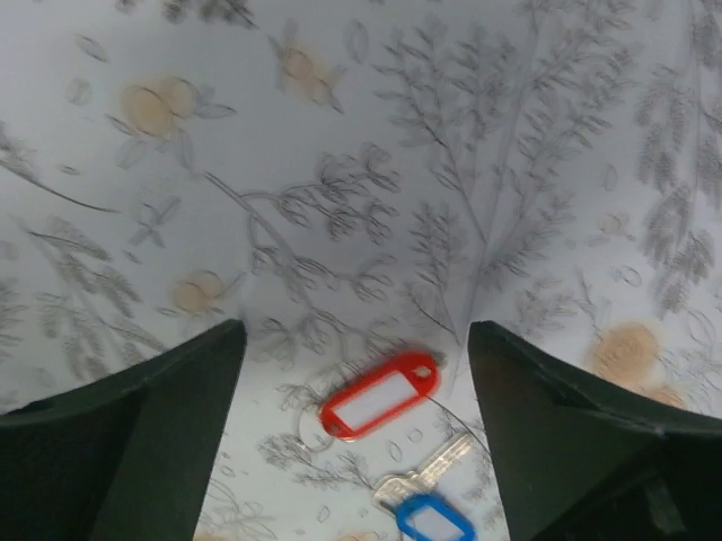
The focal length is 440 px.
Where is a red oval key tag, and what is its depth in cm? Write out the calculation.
Location: (387, 391)
Edges: (326, 430), (434, 361)
Span in the image = sqrt((434 - 326)^2 + (430 - 361)^2) = 128 px
Actual span: about 4.9 cm
Depth = focal length * actual span / span in the image = 440 * 4.9 / 128 = 16.8 cm
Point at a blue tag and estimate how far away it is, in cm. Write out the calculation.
Location: (424, 517)
Edges: (396, 517), (463, 517)
Span in the image = 463 - 396 = 67 px
Actual span: about 3.1 cm
Depth = focal length * actual span / span in the image = 440 * 3.1 / 67 = 20.4 cm
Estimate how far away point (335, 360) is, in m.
0.158
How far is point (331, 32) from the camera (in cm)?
11.7
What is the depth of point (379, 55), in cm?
12.0
